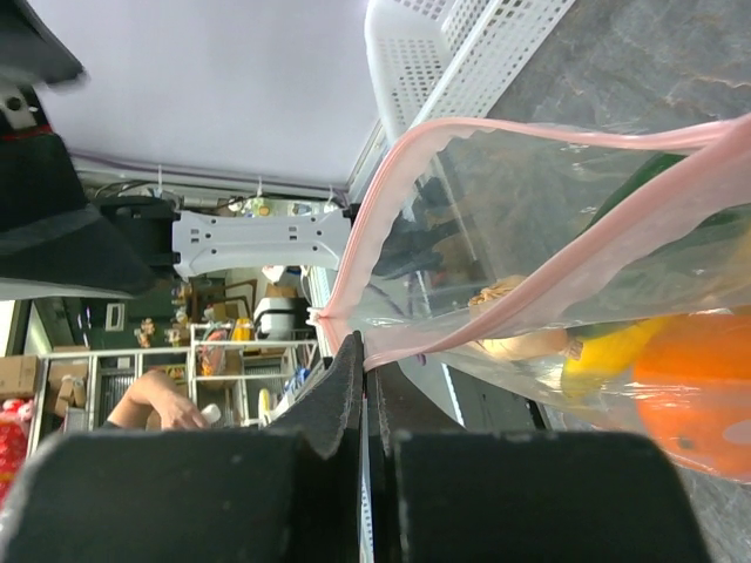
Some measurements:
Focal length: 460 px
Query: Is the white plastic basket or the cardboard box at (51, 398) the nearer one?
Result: The white plastic basket
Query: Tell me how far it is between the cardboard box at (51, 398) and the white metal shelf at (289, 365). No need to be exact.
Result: ~1.77 metres
